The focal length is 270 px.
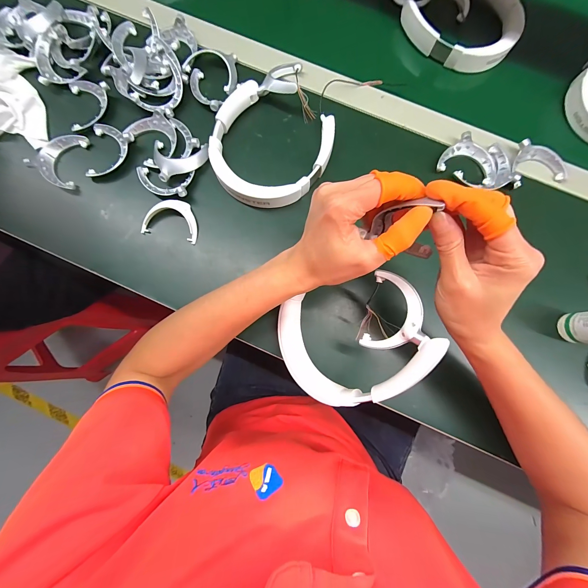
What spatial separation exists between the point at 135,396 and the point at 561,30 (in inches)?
27.74

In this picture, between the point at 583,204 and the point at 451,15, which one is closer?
the point at 583,204

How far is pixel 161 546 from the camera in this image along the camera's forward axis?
6.17 inches

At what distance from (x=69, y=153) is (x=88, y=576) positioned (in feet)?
1.451

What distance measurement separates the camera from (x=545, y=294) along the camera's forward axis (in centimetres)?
33.0

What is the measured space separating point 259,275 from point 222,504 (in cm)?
17.3

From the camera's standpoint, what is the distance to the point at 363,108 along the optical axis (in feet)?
1.207

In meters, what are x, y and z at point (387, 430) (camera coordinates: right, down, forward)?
(0.165, 0.242, 0.470)

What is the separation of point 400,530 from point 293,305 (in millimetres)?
212

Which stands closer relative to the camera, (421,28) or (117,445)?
(117,445)

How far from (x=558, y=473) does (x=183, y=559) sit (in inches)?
12.18

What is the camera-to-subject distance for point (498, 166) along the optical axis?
13.79 inches

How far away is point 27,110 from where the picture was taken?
0.357 metres

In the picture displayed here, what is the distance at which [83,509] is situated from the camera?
0.160m

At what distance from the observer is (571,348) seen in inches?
12.60

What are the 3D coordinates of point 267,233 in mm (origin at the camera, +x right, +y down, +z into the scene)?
(-39, -91, 397)

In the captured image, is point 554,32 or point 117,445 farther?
point 554,32

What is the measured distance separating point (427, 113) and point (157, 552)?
20.53 inches

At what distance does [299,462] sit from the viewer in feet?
0.764

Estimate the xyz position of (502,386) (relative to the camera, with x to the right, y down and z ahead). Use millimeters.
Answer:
(178, 79, 226)

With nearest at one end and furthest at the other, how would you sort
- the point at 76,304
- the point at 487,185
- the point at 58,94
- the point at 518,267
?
the point at 518,267 → the point at 487,185 → the point at 58,94 → the point at 76,304

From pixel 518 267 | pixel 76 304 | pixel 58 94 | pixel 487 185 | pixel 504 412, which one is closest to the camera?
pixel 518 267

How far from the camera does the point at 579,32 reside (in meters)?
0.372
